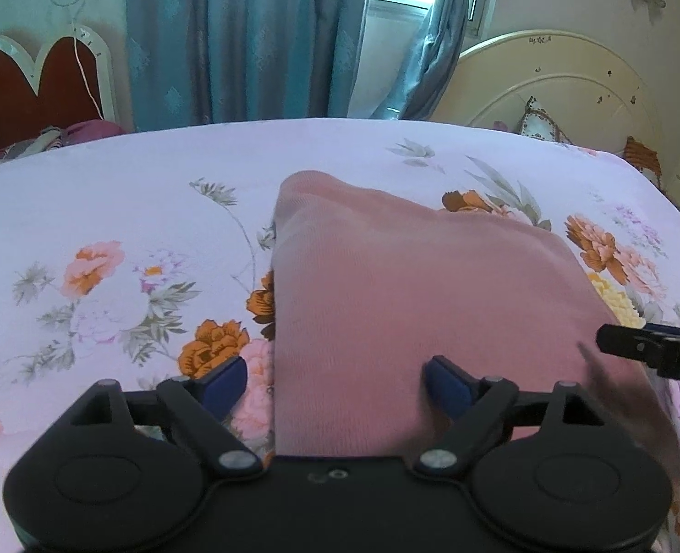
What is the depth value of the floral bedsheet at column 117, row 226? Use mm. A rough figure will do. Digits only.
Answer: 252
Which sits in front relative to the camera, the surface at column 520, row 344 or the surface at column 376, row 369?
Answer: surface at column 376, row 369
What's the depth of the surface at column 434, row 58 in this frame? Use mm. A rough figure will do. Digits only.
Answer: 1033
